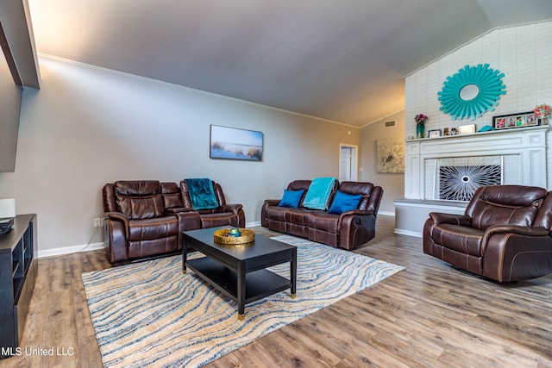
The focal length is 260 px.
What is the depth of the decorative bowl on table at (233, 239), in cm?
230.1
